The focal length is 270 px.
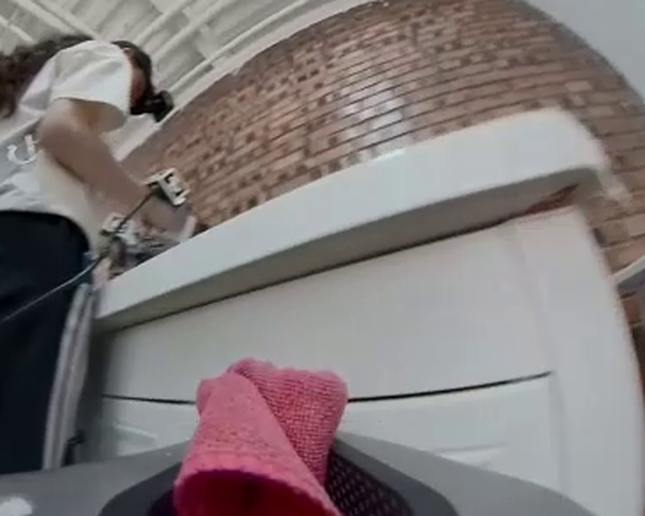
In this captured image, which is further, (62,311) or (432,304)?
(62,311)

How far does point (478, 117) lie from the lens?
28.54 inches

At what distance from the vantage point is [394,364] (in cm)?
15.3

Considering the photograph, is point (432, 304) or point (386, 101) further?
point (386, 101)

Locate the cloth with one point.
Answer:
[257,476]

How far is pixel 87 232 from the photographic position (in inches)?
11.09

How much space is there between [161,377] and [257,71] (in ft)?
5.43

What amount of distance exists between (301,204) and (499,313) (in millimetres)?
141

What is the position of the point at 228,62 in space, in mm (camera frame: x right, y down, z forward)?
(-570, -1303, 1533)

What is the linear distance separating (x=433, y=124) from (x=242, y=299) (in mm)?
819

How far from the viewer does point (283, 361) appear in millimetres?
183

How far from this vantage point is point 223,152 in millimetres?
1189

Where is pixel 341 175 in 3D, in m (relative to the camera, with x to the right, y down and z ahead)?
(0.013, -0.054, 0.178)

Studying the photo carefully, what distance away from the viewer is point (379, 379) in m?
0.15

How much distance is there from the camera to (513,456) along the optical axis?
0.346ft

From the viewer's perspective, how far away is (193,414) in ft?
0.65

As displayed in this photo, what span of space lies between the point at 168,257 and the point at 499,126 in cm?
27.7

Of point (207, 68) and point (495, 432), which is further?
point (207, 68)
